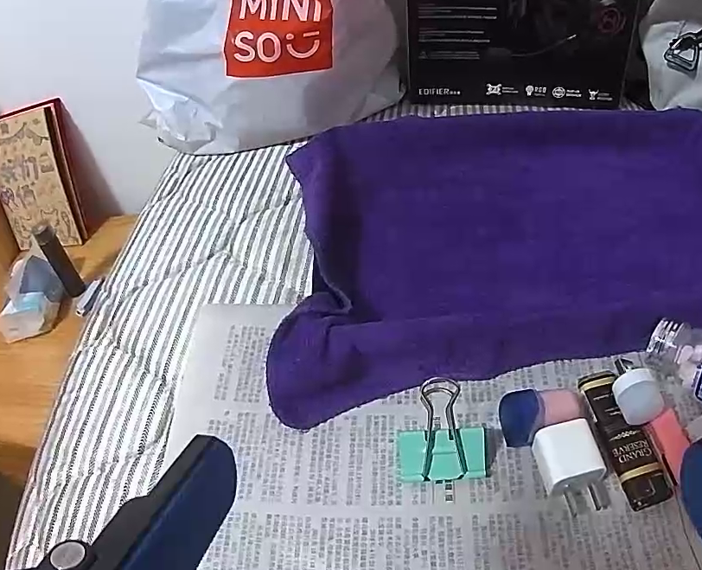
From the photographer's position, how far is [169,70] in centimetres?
42.6

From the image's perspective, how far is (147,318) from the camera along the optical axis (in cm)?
35.5

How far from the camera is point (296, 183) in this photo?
43.3cm

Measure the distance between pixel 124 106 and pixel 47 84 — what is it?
140 mm

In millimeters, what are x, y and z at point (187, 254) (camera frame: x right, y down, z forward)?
(-126, -23, 393)

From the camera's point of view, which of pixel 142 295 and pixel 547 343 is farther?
pixel 142 295

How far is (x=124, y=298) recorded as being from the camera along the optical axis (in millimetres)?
374

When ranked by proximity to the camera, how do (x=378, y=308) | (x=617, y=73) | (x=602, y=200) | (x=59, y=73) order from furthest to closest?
(x=59, y=73), (x=617, y=73), (x=602, y=200), (x=378, y=308)

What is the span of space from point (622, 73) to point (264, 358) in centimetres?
41.1

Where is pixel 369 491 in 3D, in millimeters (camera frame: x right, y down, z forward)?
(6, 102, 249)

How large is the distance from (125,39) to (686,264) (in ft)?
2.14

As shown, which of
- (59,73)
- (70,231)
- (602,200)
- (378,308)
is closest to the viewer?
(378,308)

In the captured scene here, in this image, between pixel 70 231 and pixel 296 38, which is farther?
pixel 70 231

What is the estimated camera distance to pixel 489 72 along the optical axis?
1.502 ft

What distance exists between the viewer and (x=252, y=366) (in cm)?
30.8

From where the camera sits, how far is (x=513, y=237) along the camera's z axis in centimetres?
34.8

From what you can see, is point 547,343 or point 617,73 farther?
point 617,73

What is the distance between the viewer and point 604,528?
0.21 m

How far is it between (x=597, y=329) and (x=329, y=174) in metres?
0.21

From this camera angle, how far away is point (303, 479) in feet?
0.85

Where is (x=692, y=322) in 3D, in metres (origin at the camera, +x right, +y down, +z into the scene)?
(0.194, 0.022, 0.258)

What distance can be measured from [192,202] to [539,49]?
0.34 meters

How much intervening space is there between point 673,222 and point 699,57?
0.18 meters
